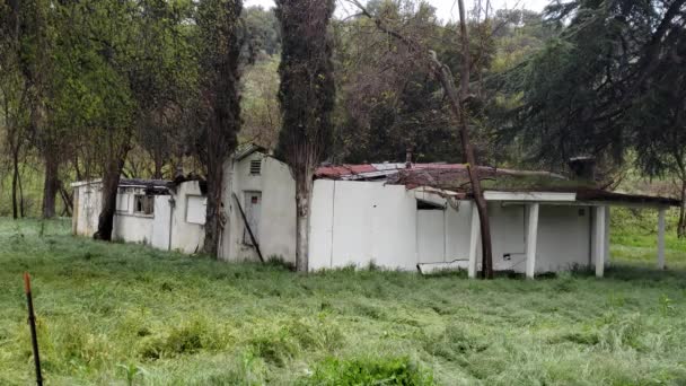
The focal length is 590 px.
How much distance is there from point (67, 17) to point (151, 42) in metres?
1.30

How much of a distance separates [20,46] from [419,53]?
7.93 metres

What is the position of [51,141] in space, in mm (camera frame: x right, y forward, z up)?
(-5096, 10281, 897)

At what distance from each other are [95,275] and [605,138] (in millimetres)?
12910

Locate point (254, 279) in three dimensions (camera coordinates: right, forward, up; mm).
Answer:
(-1622, 10773, -1580)

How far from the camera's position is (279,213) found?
13.4 meters

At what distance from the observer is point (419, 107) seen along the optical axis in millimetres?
23469

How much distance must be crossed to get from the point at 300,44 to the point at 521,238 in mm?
7473

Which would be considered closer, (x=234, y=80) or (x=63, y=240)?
(x=234, y=80)

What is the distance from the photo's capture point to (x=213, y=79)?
44.0 ft

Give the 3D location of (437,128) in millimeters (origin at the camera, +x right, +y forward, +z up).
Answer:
(3332, 20812, 2295)

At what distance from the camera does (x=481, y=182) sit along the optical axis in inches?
572

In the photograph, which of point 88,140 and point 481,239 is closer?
point 88,140

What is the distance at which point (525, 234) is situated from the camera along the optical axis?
1507 centimetres

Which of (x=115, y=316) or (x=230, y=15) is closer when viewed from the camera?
(x=115, y=316)

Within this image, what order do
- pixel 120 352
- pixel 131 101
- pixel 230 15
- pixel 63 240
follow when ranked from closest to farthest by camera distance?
pixel 120 352
pixel 131 101
pixel 230 15
pixel 63 240

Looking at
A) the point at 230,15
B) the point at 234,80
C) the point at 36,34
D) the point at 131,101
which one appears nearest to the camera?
the point at 36,34

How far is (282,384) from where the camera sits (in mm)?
4230

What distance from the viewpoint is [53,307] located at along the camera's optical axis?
23.0 ft

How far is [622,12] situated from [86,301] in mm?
12978

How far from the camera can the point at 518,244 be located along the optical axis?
1501cm

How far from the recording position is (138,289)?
8.79 meters

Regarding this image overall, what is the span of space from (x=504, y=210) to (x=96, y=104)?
9.79m
